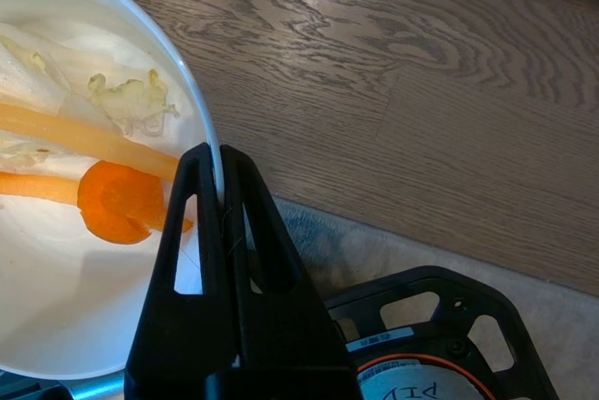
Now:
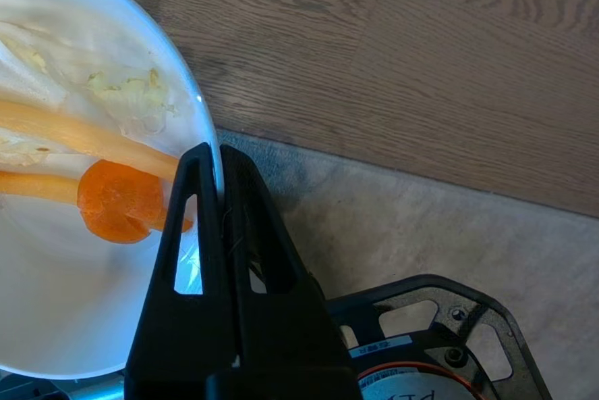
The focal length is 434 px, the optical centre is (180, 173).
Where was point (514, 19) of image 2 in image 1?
[533, 99]
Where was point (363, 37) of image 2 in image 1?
[386, 111]
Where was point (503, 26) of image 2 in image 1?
[523, 105]
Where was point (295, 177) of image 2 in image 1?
[328, 245]
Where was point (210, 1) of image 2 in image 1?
[249, 77]
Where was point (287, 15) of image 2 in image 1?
[316, 91]
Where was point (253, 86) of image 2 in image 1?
[286, 152]
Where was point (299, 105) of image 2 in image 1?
[329, 172]
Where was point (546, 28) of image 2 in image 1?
[567, 108]
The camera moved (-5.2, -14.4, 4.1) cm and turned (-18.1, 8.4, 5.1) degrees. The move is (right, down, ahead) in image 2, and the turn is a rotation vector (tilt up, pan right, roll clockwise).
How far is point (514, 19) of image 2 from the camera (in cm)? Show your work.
Same point in image 1: (533, 99)
Lens distortion: too large to triangulate
Depth ≈ 59.9 cm
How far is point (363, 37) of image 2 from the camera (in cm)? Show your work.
Same point in image 1: (386, 111)
Lens distortion: small
With the camera's turn undone = (386, 111) rotated by (18.1, -8.4, -5.1) degrees = (317, -49)
Disparity in y = -49 - 37 = -86 px
Pixels from centre = -49 - 173 = -222 px
Depth = (focal length * move down - pixels from centre * move ahead) / disparity = (434 * (-14.4) - (-222) * 4.1) / (-86) = (-6249.6 - (-910.2)) / (-86) = -5339.4 / (-86) = 62.1 cm
